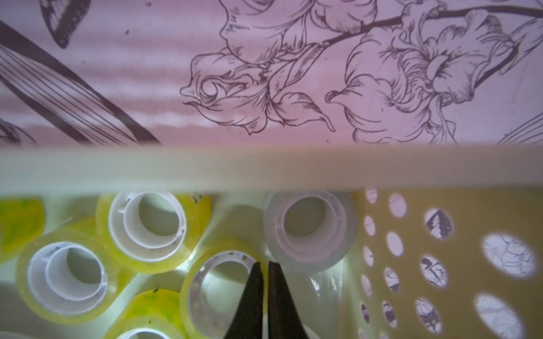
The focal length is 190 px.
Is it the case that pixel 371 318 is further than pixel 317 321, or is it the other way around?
pixel 317 321

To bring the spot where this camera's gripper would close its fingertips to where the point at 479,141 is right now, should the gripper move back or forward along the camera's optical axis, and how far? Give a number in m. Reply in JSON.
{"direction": "forward", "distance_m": 0.017}

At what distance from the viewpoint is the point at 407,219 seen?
70 mm

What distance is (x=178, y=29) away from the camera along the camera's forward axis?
9.8 cm

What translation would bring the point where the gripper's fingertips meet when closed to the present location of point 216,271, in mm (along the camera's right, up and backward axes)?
(-29, -6, -16)

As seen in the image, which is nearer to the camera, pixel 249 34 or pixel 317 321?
pixel 249 34

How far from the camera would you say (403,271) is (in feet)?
0.239

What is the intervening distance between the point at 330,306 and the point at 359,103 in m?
0.117

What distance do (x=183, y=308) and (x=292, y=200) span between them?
0.083 meters

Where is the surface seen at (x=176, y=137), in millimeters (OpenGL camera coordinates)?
(-49, 15, -105)

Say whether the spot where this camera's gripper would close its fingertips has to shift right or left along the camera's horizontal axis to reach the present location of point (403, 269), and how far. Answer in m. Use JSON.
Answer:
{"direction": "right", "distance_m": 0.052}

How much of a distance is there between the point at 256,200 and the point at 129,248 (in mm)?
68

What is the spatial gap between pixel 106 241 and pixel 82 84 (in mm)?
77

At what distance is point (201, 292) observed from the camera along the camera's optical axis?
0.111 meters

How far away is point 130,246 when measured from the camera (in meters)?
0.098

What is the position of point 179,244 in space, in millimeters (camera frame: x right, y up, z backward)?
(-45, -38, -99)

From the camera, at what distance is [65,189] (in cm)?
10.1

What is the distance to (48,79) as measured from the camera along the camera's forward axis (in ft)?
0.324

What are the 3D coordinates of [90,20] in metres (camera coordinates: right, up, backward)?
(-0.089, 0.068, -0.096)

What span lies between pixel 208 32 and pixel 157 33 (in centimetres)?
2.6

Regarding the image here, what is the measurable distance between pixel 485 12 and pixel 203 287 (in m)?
0.211

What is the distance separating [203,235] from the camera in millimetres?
110

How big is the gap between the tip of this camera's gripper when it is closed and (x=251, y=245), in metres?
0.020

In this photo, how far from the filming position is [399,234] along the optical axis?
0.242 feet
